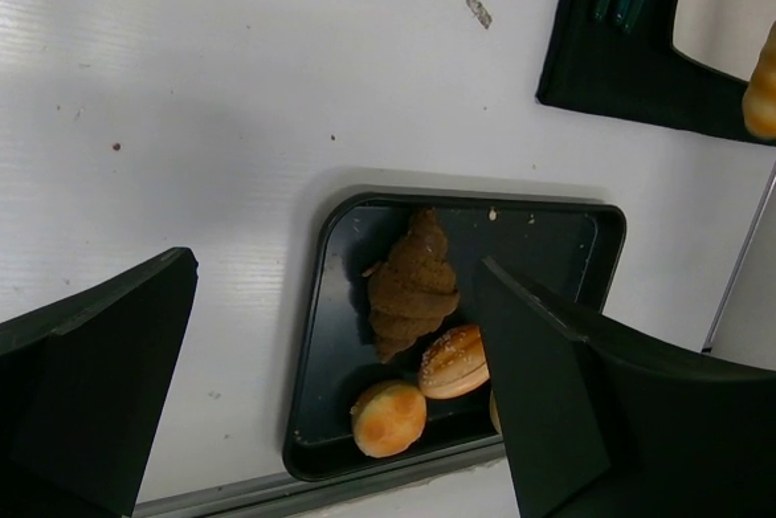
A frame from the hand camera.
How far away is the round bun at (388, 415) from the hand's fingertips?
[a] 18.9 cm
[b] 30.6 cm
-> b
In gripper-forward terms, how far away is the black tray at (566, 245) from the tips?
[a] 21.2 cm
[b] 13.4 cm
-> a
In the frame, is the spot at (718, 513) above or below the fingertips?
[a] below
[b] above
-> a
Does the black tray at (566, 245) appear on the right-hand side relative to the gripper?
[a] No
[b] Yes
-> b
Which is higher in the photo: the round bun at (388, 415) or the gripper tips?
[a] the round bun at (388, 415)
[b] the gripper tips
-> b
